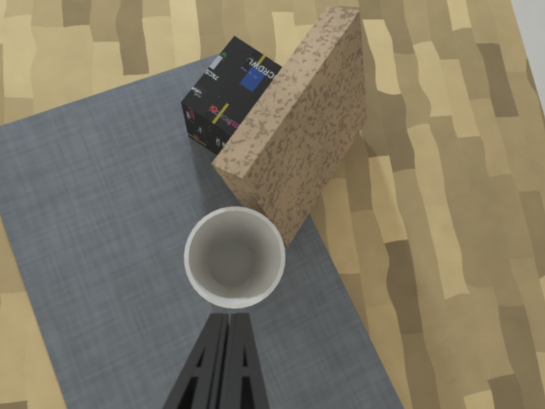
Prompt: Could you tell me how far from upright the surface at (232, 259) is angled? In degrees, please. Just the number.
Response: 90

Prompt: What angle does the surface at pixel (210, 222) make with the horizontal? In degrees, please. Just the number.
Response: 83

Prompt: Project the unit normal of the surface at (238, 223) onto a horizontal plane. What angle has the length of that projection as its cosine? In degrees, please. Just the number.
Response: 7

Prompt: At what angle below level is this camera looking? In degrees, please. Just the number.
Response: 75

